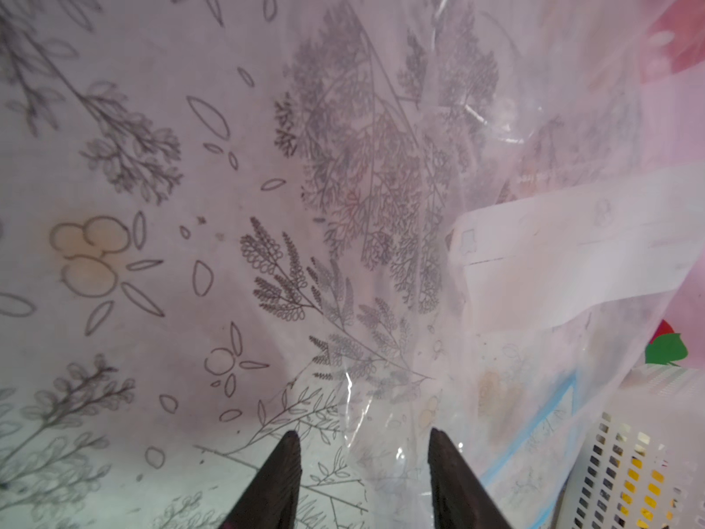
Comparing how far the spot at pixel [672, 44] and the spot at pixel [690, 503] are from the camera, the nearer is the spot at pixel [690, 503].
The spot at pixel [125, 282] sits 7.5 centimetres from the camera.
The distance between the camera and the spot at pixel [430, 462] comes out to 8.5 centimetres.
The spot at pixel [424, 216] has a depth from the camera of 12.4 centimetres.
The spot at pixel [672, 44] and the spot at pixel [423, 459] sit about 34.1 centimetres from each other.
